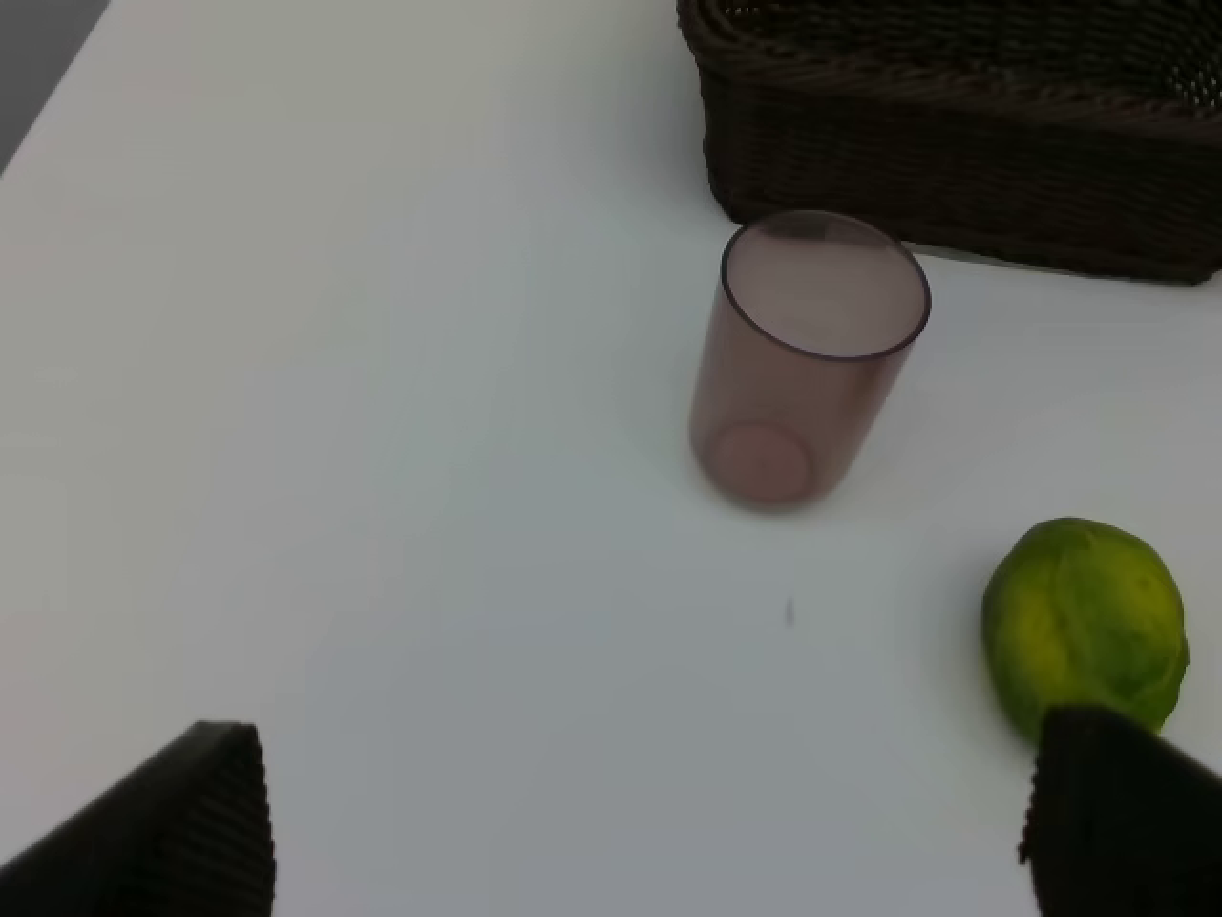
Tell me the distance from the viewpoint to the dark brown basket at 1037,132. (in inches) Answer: 18.0 in
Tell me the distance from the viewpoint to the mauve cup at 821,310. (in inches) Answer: 16.0 in
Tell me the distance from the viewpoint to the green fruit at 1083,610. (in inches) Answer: 14.2 in
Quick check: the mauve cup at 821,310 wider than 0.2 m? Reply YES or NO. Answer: NO
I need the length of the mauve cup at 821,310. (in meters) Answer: 0.105 m
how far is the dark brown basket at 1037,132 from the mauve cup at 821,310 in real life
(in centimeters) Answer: 13.1 cm
